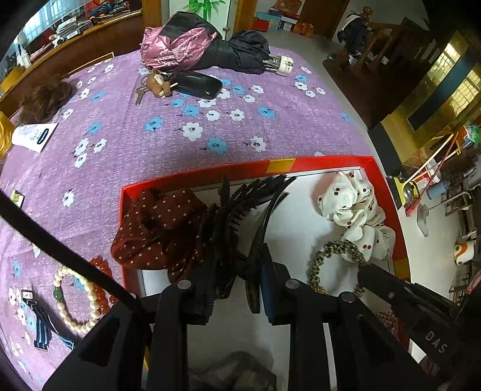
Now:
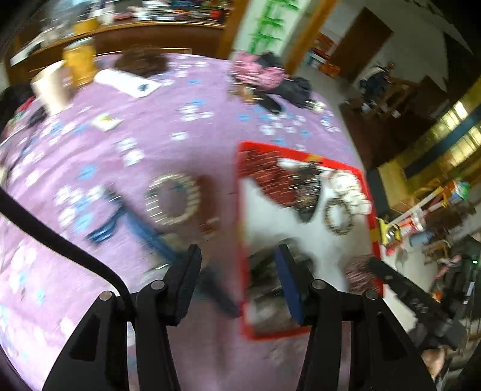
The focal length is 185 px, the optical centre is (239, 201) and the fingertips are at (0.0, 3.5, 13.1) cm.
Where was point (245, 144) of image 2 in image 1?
[128, 191]
